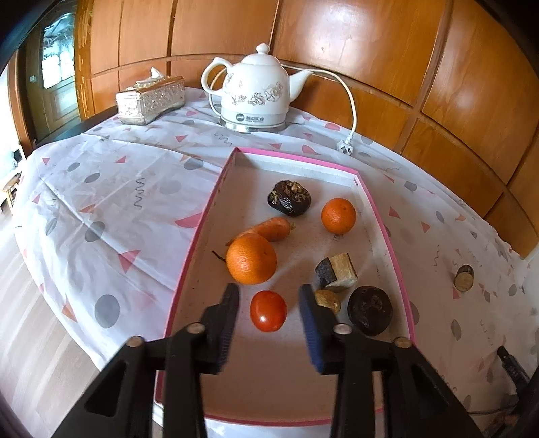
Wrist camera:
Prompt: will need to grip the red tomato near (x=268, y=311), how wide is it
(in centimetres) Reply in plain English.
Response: A gripper closing on the red tomato near (x=268, y=311) needs an opening of about 2.7cm.

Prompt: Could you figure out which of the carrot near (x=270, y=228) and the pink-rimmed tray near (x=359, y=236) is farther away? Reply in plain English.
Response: Of the carrot near (x=270, y=228) and the pink-rimmed tray near (x=359, y=236), the camera is farther from the pink-rimmed tray.

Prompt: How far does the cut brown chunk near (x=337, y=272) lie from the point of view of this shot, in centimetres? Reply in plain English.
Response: Relative to the camera, the cut brown chunk near (x=337, y=272) sits at a depth of 15.9cm.

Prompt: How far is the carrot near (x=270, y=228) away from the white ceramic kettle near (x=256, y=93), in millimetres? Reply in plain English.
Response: The Euclidean distance from the carrot near (x=270, y=228) to the white ceramic kettle near (x=256, y=93) measures 296mm.

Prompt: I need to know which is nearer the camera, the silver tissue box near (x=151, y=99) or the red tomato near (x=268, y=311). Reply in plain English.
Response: Between the silver tissue box near (x=151, y=99) and the red tomato near (x=268, y=311), the one that comes first in depth is the red tomato.

